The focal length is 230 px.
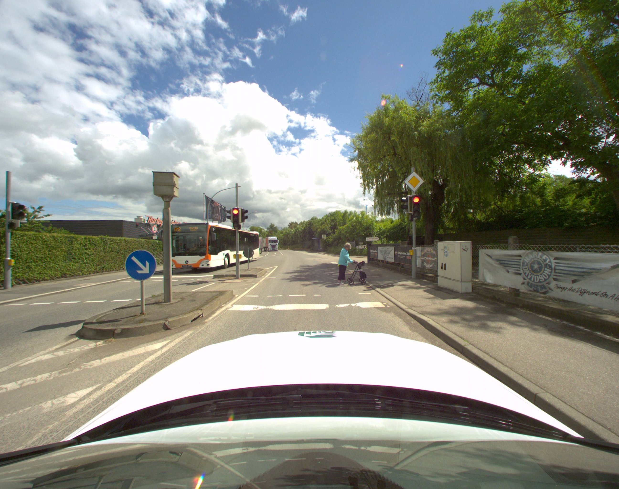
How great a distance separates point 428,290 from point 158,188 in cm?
740

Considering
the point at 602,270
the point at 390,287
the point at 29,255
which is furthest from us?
the point at 29,255

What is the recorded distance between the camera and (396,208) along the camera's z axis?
1976cm

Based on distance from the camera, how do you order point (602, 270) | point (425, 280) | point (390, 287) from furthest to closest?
1. point (425, 280)
2. point (390, 287)
3. point (602, 270)

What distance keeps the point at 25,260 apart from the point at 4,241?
99cm

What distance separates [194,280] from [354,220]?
28.1 meters

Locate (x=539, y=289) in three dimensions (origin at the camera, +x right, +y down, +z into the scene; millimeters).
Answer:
(4237, 848, 4346)

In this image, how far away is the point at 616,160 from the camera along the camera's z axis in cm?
952

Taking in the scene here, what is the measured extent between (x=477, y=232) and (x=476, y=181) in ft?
15.3

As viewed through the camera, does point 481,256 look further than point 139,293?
No

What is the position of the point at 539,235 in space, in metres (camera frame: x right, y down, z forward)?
(13.31, -0.45, 13.69)

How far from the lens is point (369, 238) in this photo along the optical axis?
33.4 meters

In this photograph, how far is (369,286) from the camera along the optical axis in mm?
8140

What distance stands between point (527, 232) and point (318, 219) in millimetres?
44821

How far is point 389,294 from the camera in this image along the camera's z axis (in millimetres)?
6561

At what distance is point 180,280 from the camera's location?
34.2ft

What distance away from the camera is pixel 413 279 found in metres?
8.61

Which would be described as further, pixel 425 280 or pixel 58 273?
pixel 58 273

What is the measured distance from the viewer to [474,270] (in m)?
6.14

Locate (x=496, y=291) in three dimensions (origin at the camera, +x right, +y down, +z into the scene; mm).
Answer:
(4285, 1122, 5428)

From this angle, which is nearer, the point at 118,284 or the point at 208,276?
the point at 118,284

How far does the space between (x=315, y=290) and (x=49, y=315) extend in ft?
21.6

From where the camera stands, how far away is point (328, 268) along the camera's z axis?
14216 mm
